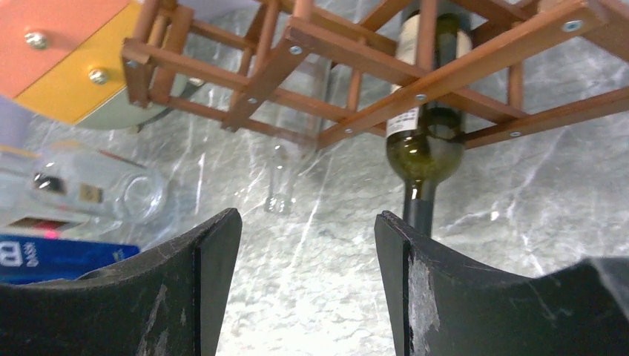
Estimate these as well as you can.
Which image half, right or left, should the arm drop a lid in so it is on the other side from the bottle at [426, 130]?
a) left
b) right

a) left

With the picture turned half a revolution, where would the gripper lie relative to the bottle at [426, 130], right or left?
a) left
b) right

b) right

